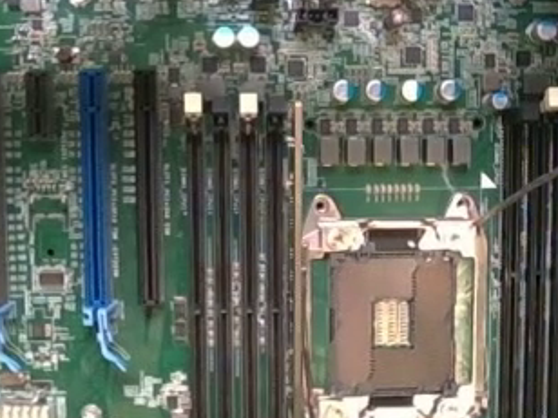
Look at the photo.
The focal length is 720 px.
In camera coordinates, the board seen at 29,239 has a depth of 28 cm.
The z-distance from the camera to the socket seen at 394,313 is 29 cm.
The camera sees the surface at 298,37 at a depth of 28 cm.
The range from the camera to the surface at 67,228 is 28 cm.
The actual distance between the board seen at 29,239 and the socket seen at 394,313 is close to 15 cm.
Measured point to point, the surface at 298,37 and the surface at 241,216 are 7 cm apart.
As the crow flies, the surface at 89,303 to the surface at 328,218 is 10 cm.
